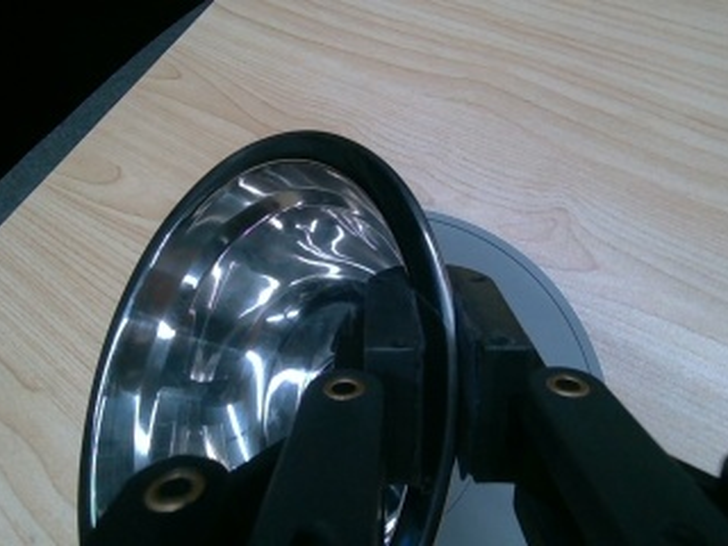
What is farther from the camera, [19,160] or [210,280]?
[19,160]

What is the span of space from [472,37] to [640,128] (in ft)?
0.296

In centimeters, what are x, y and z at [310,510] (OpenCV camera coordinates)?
(-0.6, 2.5, 5.2)

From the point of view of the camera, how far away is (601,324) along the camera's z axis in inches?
6.53

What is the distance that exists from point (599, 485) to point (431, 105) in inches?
7.72

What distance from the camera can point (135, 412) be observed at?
0.531 feet

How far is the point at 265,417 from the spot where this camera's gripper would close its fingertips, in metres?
0.079

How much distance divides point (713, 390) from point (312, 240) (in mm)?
135

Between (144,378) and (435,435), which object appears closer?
(435,435)

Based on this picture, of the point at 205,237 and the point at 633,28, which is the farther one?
the point at 633,28

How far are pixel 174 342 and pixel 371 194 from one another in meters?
0.092

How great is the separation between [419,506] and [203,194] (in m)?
0.124

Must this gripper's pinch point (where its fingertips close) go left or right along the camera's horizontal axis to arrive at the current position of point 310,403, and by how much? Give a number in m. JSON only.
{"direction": "left", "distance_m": 0.021}

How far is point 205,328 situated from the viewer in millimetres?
169

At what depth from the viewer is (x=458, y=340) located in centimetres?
8.8

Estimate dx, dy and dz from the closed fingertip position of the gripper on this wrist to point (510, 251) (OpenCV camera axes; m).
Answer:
(0.041, -0.014, 0.070)

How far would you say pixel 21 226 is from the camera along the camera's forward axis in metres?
0.251

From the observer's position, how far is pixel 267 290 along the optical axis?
6.61 inches

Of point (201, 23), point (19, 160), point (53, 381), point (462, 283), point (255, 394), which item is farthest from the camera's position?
point (19, 160)

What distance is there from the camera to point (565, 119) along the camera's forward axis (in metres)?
0.202

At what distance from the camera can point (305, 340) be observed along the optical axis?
0.535ft

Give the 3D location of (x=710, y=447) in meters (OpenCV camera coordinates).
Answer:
(0.105, 0.053, 0.143)

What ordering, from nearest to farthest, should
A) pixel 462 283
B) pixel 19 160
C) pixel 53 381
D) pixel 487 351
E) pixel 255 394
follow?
pixel 487 351
pixel 462 283
pixel 255 394
pixel 53 381
pixel 19 160

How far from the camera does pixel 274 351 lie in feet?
0.543

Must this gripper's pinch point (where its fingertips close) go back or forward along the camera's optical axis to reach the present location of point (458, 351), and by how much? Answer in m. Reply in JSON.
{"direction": "back", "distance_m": 0.025}

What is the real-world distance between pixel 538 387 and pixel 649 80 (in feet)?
0.613

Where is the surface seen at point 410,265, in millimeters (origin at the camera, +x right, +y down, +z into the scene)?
(10, -2, 100)
